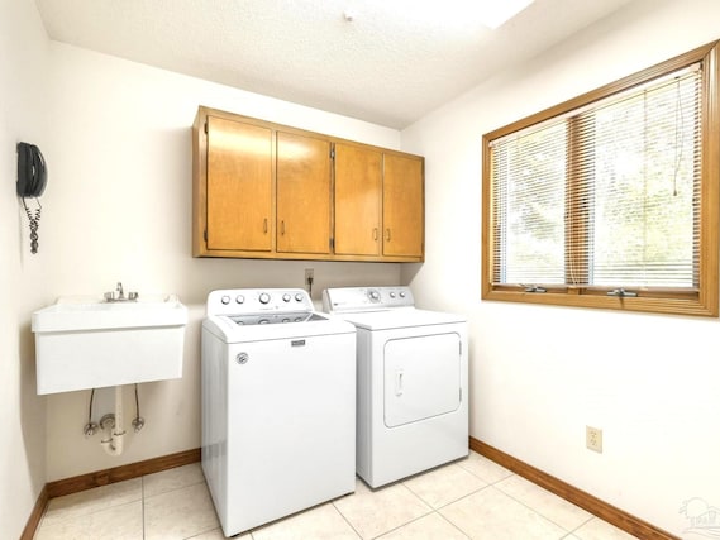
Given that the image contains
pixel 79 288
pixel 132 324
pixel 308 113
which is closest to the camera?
pixel 132 324

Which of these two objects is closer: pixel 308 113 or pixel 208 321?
pixel 208 321

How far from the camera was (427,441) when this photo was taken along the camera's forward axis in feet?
6.88

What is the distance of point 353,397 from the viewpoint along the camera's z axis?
187 cm

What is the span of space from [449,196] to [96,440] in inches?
106

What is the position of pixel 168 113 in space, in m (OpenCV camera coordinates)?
(-1.19, -0.97, 2.12)

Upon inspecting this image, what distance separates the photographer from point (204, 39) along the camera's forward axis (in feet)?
6.06

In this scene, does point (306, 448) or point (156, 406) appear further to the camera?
point (156, 406)

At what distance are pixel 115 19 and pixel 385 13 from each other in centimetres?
134

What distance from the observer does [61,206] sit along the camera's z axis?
184 cm

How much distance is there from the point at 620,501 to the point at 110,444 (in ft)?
8.53

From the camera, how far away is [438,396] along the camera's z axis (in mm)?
2136

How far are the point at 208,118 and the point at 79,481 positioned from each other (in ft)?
6.94

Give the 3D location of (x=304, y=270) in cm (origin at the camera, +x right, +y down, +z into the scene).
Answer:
(-42, 0, 259)

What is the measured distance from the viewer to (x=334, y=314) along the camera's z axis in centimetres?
236

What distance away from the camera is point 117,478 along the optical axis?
1.94 metres

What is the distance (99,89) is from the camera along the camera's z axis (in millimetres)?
1942

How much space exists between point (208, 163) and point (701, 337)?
242 centimetres

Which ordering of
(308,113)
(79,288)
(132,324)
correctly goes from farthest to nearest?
(308,113)
(79,288)
(132,324)

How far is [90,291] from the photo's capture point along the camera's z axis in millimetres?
1897

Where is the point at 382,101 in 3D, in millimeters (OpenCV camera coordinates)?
(159, -1229, 2579)

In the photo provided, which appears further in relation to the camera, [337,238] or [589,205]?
[337,238]

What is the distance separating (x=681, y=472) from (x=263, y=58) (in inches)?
113
